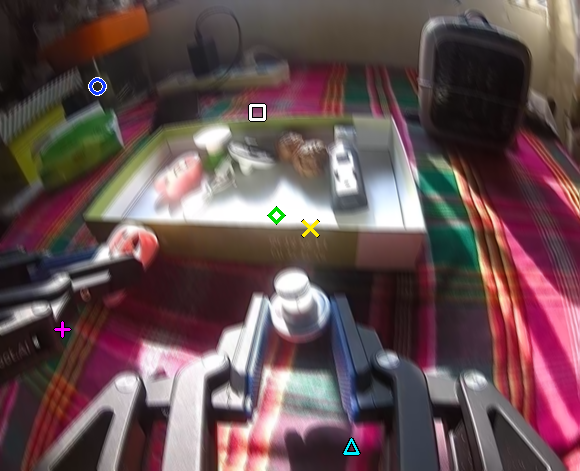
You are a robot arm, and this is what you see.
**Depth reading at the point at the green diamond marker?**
219 mm.

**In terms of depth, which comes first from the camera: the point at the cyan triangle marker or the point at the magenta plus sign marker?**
The point at the magenta plus sign marker.

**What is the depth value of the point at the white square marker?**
363 mm.

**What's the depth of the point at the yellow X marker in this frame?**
156 mm.

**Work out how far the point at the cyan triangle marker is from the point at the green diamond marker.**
163 mm.

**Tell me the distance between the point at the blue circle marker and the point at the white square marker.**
403 mm.

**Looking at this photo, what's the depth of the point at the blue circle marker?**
457 mm.

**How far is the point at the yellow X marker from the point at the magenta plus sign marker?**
129 mm.

